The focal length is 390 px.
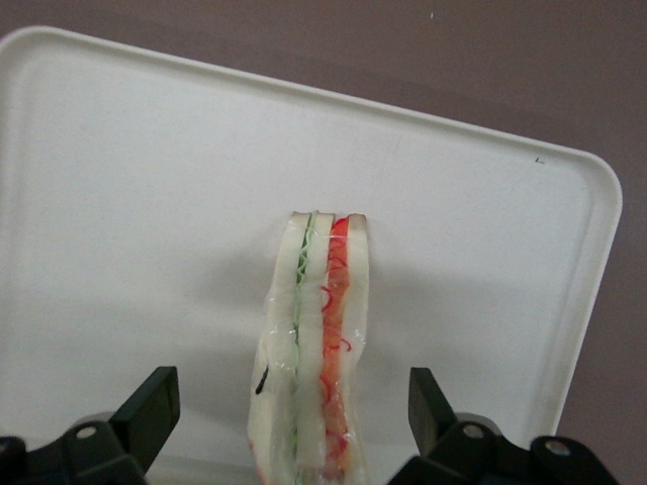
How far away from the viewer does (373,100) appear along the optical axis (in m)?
0.235

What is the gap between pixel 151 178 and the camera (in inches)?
9.18

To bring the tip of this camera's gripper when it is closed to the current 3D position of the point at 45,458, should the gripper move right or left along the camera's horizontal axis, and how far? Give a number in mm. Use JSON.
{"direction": "left", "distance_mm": 60}

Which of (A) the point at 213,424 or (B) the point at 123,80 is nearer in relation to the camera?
(B) the point at 123,80

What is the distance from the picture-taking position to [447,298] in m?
0.253

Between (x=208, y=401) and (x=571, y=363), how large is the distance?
9.43 inches

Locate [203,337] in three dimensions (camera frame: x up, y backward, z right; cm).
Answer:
(-5.7, -24.8, -7.8)

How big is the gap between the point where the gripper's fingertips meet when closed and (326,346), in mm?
24

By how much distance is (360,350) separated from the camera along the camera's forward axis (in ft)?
0.642

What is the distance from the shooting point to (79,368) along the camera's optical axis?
0.805 feet

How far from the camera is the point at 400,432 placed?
26.3 cm

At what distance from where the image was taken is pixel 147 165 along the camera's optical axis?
0.232 metres

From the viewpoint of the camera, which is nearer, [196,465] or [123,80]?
[123,80]

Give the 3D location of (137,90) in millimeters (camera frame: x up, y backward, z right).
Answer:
(91, -226, -109)

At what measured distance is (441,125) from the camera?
23.7 cm

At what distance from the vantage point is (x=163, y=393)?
135 mm

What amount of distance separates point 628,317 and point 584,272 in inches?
1.91

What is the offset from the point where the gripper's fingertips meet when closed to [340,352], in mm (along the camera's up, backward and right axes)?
(3, -21, 19)

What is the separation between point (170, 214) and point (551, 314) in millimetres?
253

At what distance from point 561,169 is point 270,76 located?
0.620 ft

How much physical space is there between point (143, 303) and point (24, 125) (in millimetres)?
122

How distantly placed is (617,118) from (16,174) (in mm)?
366

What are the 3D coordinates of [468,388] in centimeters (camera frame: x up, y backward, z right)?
(-9.4, -26.2, 9.5)

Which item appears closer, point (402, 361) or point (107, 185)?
point (107, 185)

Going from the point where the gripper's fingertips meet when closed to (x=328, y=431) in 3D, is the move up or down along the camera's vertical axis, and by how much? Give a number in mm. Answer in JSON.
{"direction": "down", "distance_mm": 28}
